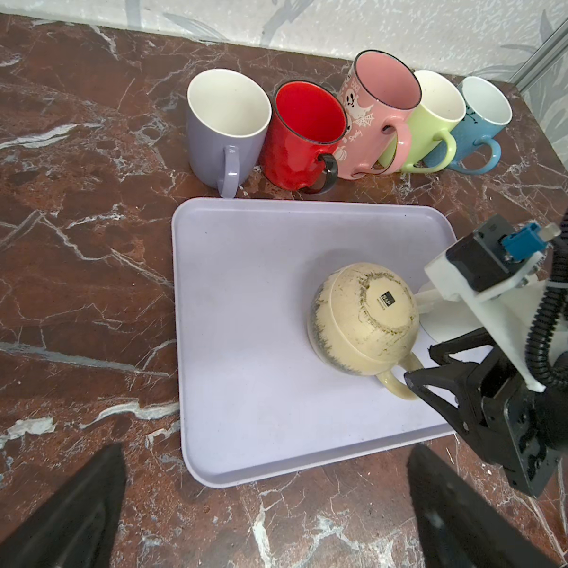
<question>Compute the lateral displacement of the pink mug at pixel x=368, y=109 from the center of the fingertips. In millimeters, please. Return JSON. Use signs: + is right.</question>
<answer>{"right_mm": 113}</answer>
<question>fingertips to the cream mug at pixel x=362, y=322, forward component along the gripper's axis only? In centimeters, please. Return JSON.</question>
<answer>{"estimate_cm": 16.7}</answer>
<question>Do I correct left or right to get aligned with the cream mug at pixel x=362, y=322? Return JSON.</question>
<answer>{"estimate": "right"}</answer>
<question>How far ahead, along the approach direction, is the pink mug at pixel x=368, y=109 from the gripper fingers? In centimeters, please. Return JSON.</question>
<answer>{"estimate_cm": 33.2}</answer>
